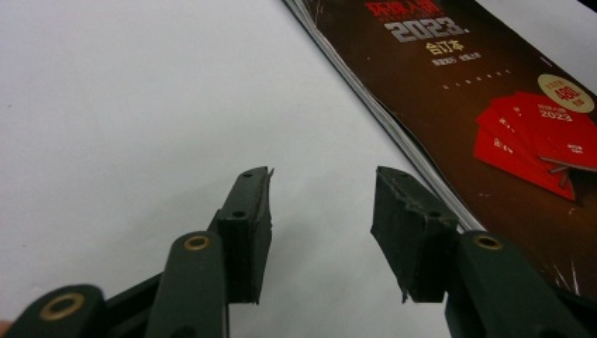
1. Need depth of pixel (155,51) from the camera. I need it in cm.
17.2 centimeters.
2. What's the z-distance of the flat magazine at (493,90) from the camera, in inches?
8.6 inches.
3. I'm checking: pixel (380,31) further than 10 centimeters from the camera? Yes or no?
Yes.
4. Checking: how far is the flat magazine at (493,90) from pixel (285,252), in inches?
7.7 inches.
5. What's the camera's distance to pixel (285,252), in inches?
4.9 inches.
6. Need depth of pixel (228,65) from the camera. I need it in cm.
18.0 centimeters.
